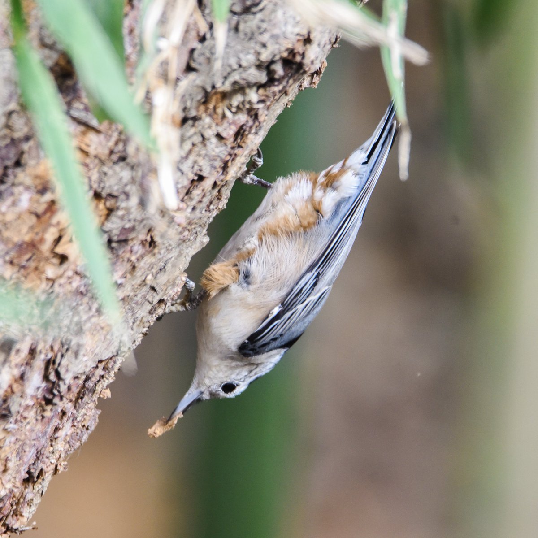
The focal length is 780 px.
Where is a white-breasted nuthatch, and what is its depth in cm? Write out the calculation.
Pixel: (279, 270)
Edge pixels: (158, 434), (392, 106)
Apparent size = √((392 − 158)² + (434 − 106)²) = 403 px
True size ≈ 13.5 cm
Depth = focal length × true size / apparent size = 780 × 13.5 / 403 = 26.1 cm
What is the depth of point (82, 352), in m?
0.194
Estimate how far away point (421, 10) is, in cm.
28.7
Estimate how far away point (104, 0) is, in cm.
15.5
